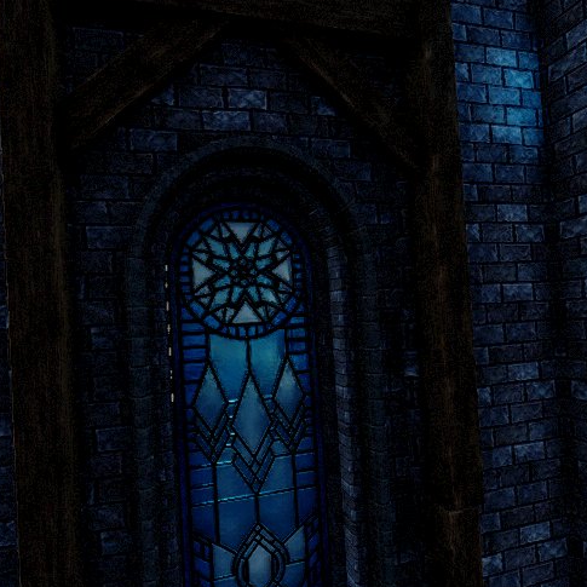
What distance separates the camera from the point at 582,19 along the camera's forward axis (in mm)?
3753

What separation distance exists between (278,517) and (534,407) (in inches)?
102

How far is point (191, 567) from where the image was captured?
10.1 feet

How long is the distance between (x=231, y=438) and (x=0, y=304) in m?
2.04

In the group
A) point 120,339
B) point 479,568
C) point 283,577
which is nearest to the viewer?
point 120,339

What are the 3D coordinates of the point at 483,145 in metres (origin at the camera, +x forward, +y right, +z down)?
(3.86, 1.75, -1.37)

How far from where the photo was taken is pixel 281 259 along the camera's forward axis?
3543 mm

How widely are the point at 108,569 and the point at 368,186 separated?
3.55 meters

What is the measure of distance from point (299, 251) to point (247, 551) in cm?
269

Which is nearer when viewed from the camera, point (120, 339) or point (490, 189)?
point (120, 339)

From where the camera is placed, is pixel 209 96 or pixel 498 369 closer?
pixel 209 96

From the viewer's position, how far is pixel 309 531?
11.3 ft

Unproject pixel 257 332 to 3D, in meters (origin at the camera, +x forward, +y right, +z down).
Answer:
(3.42, -0.34, 0.35)

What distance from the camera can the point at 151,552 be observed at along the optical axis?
7.82 feet

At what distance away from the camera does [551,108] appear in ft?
13.2

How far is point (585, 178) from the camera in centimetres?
375

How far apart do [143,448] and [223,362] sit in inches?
41.0

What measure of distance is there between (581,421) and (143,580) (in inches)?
156

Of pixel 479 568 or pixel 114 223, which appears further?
pixel 479 568

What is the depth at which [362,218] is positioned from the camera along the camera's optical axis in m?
3.11

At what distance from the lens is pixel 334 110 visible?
3375 millimetres

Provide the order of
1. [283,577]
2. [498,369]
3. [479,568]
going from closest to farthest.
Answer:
[479,568] < [283,577] < [498,369]

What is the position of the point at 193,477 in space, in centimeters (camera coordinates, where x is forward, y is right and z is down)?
(314, -86, 156)
